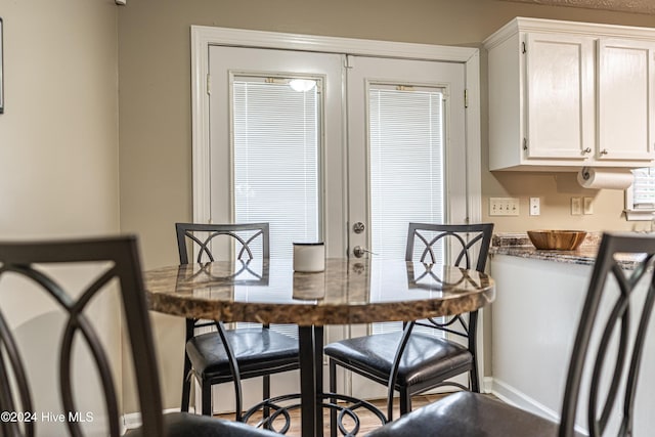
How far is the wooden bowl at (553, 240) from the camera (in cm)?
232.3
